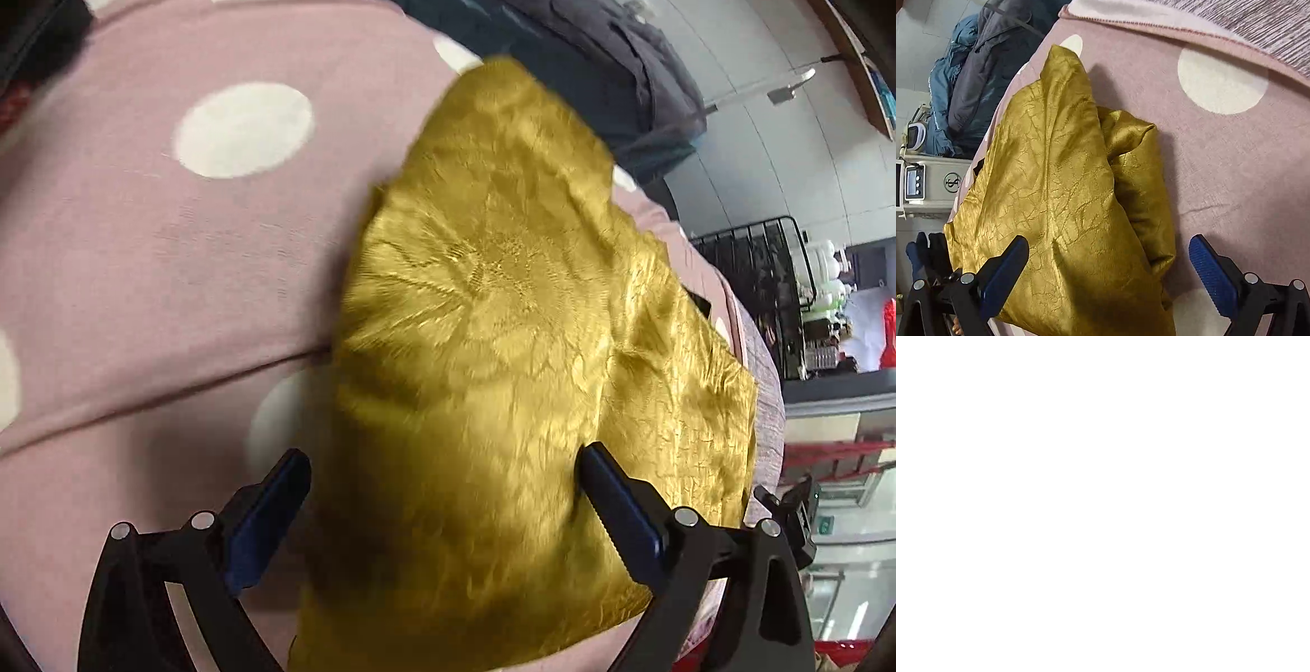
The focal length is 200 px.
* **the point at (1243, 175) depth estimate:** 9cm
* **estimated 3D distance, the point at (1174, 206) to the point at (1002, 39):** 67cm
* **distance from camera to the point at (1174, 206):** 12cm
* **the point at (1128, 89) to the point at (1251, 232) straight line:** 14cm
